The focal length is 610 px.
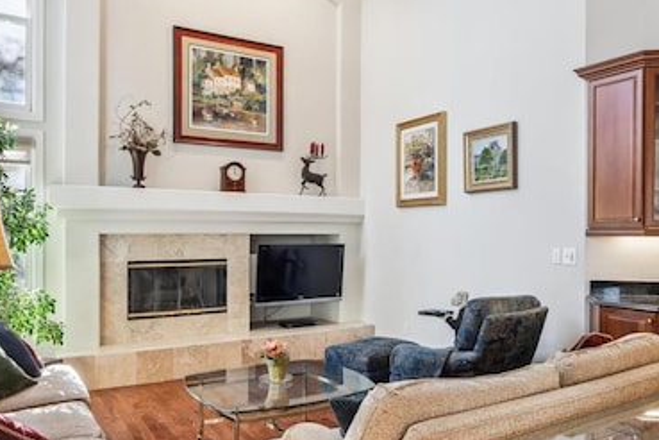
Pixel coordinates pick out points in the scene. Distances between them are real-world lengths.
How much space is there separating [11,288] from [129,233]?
3.36ft

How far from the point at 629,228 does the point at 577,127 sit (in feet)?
2.81

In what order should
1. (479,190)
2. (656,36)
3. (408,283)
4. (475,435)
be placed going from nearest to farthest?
(475,435) < (656,36) < (479,190) < (408,283)

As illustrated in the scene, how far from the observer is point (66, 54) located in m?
5.58

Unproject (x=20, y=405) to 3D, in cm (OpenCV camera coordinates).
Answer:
(-158, 96, 336)

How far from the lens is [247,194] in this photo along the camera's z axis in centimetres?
618

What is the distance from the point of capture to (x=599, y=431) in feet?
6.08

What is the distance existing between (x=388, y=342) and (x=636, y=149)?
231 centimetres

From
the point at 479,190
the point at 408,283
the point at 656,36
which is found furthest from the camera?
the point at 408,283

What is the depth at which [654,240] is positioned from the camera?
4.03m

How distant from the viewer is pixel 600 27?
164 inches

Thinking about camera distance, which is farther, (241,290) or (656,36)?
(241,290)

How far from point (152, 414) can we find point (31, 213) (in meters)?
1.94

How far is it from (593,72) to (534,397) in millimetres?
2887

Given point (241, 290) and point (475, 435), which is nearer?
point (475, 435)

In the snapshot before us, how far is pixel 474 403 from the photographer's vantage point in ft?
6.39

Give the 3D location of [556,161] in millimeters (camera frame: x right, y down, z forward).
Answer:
(1717, -439, 4418)

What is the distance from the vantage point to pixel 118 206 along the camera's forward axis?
5569 millimetres

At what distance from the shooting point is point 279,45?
21.7 feet

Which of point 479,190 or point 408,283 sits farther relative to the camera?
point 408,283

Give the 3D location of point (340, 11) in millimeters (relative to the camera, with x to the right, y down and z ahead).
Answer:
(139, -2344, 6890)

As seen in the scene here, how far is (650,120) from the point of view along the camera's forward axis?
3.81 meters

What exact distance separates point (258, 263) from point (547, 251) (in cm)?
300
